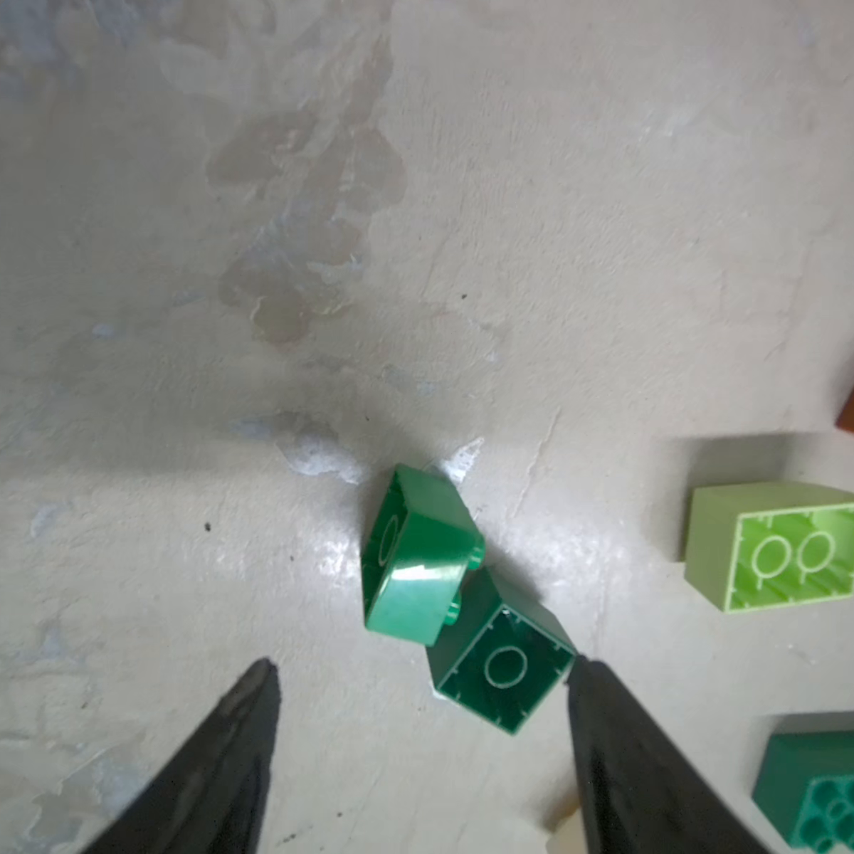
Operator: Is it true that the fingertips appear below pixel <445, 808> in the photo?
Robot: no
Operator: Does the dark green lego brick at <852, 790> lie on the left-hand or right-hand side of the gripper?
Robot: right
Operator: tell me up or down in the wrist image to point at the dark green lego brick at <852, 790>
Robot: down
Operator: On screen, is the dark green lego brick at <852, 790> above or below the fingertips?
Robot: below
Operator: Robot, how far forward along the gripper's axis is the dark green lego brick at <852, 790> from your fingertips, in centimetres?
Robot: 3.9
